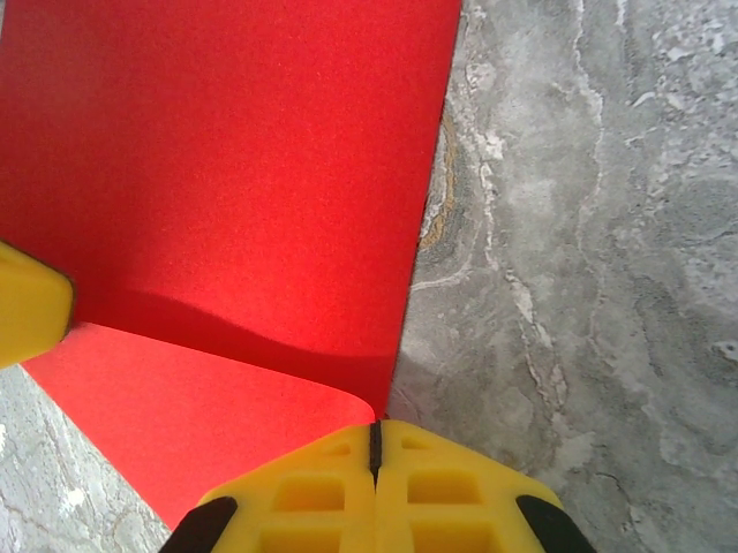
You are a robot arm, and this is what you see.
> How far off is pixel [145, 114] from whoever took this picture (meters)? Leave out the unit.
0.116
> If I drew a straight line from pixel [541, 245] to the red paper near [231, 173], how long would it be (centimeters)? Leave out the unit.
7.5
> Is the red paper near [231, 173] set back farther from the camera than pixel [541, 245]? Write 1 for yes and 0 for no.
1
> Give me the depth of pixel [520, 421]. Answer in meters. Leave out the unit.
0.096
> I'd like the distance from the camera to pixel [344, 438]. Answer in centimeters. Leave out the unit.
8.3
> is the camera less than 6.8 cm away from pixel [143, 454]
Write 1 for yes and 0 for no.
0
